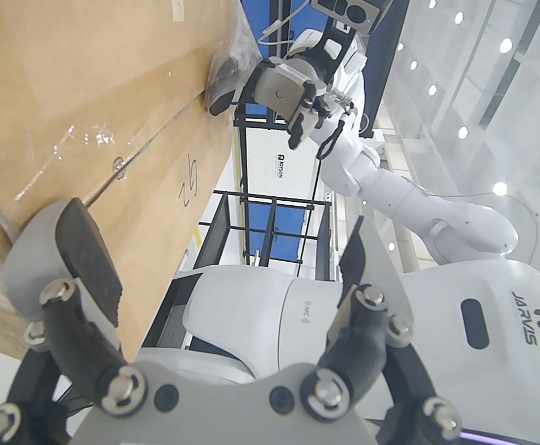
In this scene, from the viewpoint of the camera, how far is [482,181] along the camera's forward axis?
179.57 inches

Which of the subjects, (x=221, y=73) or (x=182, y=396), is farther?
(x=221, y=73)

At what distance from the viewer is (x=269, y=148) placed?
351.0 cm

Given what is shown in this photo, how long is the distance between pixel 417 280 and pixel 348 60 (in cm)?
34.8

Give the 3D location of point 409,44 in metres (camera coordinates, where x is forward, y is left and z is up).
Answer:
(5.148, -2.599, 3.307)

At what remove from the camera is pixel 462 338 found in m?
0.381

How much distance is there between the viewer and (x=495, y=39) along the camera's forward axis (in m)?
4.258

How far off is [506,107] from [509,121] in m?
0.232

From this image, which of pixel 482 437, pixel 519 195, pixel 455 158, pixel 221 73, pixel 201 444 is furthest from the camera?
pixel 455 158

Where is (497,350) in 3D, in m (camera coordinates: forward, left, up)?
(0.351, -0.269, -0.151)

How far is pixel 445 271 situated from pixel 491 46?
18.892 feet

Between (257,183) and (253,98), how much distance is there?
3.674m

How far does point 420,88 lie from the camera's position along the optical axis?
5.408m

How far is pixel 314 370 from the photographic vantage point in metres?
0.063

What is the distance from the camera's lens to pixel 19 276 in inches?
2.65

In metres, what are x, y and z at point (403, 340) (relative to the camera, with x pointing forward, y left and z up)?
(0.081, -0.037, -0.032)

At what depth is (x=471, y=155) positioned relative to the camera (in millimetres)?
4826

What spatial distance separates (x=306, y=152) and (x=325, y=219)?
1935 millimetres

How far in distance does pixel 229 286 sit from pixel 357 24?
1.480 feet

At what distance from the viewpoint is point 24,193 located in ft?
0.246

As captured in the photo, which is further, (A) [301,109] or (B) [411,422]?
(A) [301,109]

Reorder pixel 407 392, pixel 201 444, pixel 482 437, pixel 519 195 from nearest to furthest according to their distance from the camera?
1. pixel 201 444
2. pixel 407 392
3. pixel 482 437
4. pixel 519 195

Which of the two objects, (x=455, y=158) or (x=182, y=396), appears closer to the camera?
(x=182, y=396)
